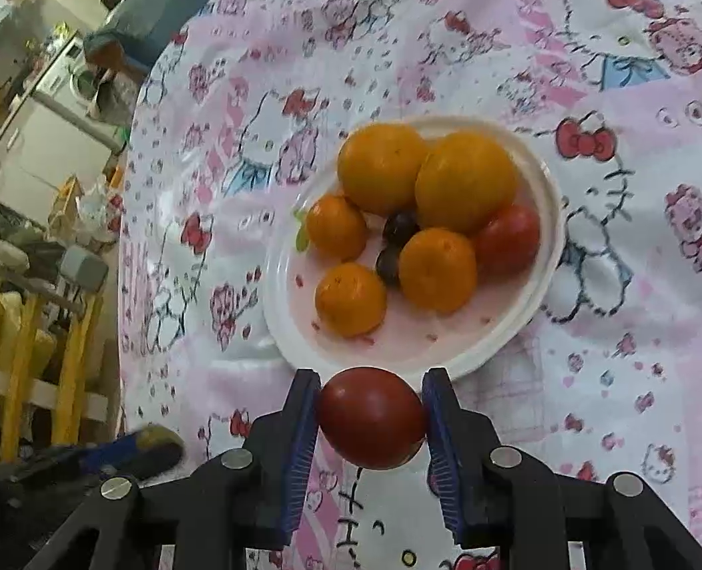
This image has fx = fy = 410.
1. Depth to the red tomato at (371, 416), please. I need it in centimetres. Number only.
11.0
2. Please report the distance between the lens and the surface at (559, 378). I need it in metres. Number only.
0.173
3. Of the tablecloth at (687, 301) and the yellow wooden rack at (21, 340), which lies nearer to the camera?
tablecloth
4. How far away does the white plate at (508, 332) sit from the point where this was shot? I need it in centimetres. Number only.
18.1
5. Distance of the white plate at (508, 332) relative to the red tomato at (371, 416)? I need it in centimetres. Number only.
9.9
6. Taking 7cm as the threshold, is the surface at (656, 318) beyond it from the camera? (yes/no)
yes
